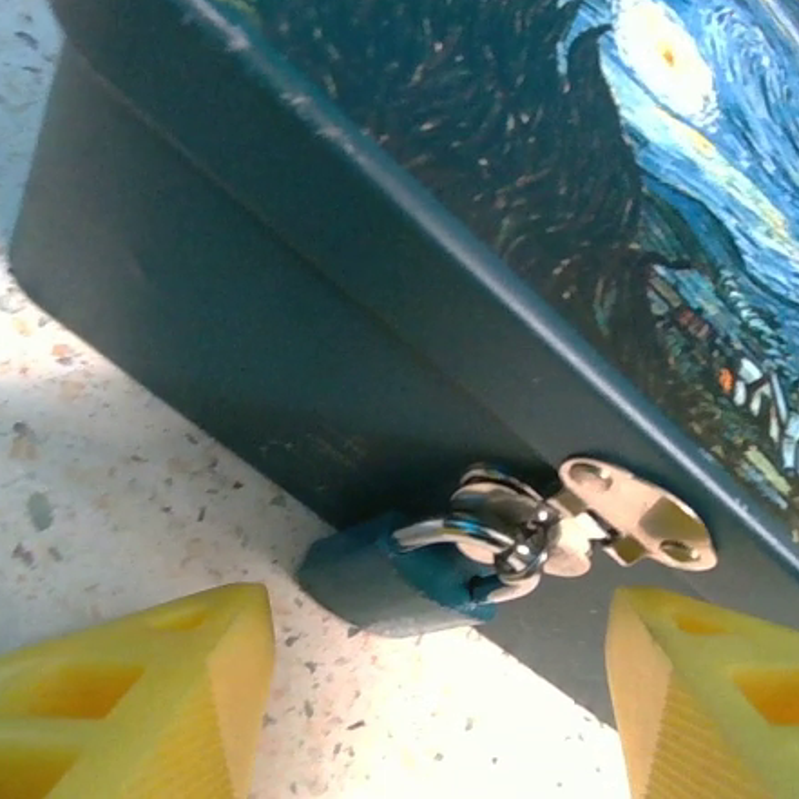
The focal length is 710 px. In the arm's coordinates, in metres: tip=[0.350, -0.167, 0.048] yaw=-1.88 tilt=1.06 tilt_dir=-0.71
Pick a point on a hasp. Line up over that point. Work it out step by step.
Hasp: pixel (642, 520)
Where the gripper would land: (370, 632)
Error right in the image: about 0.009 m
Error up in the image: about 0.009 m
Image right, in the arm's axes = (cos(yaw), sin(yaw)) = (cos(-1.88), sin(-1.88)) = (-0.304, -0.953)
Image up, in the arm's axes = (-sin(yaw), cos(yaw)) = (0.953, -0.304)
Move = error right * image right + error up * image up = 0.009 * (-0.304, -0.953) + 0.009 * (0.953, -0.304) = (0.006, -0.011) m
New position = tip + move = (0.350, -0.167) + (0.006, -0.011) = (0.356, -0.178) m
Length of the move = sqrt(0.006^2 + (-0.011)^2) = 0.013 m
Lined up before the move (within 0.02 m)? 0.013 < 0.02, so yes
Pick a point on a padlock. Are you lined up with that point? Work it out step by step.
Padlock: pixel (395, 578)
Where the gripper would land: (370, 632)
Error right in the image: about -0.002 m
Error up in the image: about 0.007 m
Image right, in the arm's axes = (cos(yaw), sin(yaw)) = (cos(-1.88), sin(-1.88)) = (-0.304, -0.953)
Image up, in the arm's axes = (-sin(yaw), cos(yaw)) = (0.953, -0.304)
Move = error right * image right + error up * image up = -0.002 * (-0.304, -0.953) + 0.007 * (0.953, -0.304) = (0.007, 0.000) m
New position = tip + move = (0.350, -0.167) + (0.007, 0.000) = (0.357, -0.167) m
Length of the move = sqrt(0.007^2 + 0.000^2) = 0.007 m
Lined up (within 0.02 m)? 0.007 < 0.02, so yes
